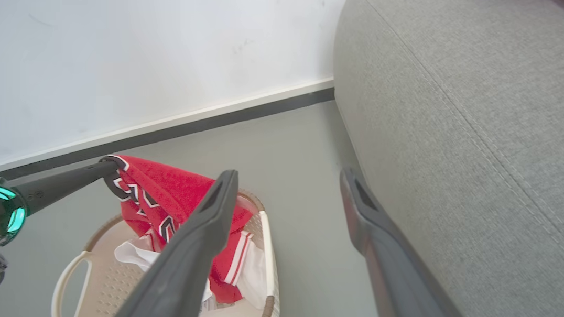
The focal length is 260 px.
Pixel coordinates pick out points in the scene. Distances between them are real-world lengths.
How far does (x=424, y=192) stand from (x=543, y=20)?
0.598 ft

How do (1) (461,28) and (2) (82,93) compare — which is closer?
(1) (461,28)

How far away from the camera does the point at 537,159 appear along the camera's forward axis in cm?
15.9

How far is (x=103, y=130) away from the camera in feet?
2.380

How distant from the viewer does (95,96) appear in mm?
650

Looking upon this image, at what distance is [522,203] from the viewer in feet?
0.516

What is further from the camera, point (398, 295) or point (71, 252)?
point (71, 252)

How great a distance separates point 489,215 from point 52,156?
0.996m

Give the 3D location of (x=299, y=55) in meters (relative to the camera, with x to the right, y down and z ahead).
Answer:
(0.042, -0.250, 0.634)

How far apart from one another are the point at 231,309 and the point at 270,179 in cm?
29.4

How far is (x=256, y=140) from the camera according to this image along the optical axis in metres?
0.707

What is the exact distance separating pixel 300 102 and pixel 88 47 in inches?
19.71

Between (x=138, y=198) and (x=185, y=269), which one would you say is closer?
(x=185, y=269)

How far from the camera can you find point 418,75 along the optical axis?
25.6 centimetres

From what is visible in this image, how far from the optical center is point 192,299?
7.0cm

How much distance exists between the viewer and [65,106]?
2.161 ft

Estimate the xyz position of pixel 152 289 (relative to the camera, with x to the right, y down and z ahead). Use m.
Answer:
(-0.032, 0.033, 0.064)

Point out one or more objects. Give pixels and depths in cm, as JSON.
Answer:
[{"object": "wall", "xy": [144, 40], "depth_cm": 57.3}]
